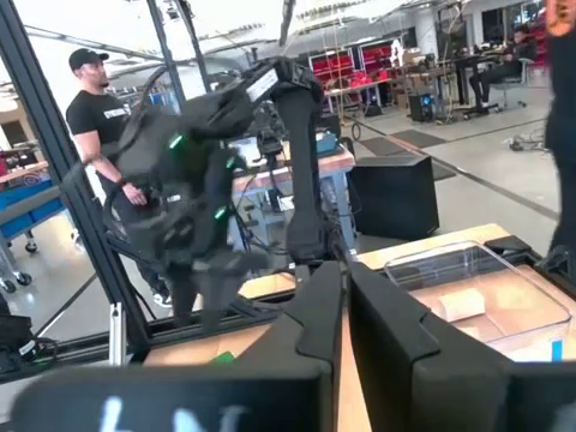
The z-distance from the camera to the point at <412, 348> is 6 cm.
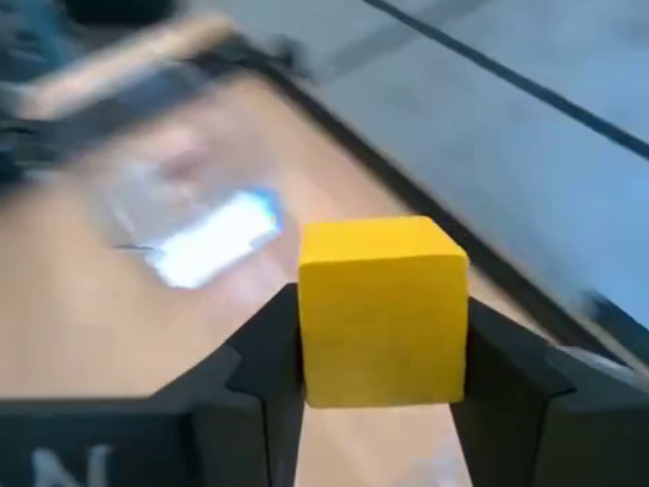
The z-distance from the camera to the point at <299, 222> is 46 cm.
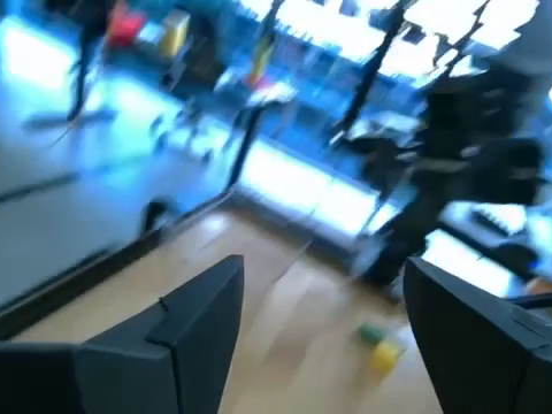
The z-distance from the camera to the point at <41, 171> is 226 cm.
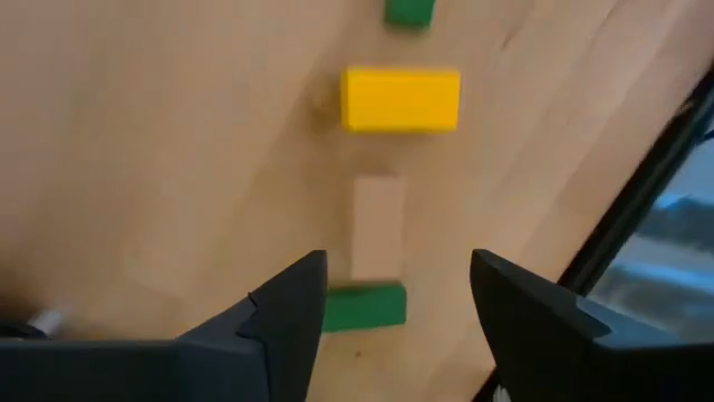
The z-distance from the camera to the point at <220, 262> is 23 cm.
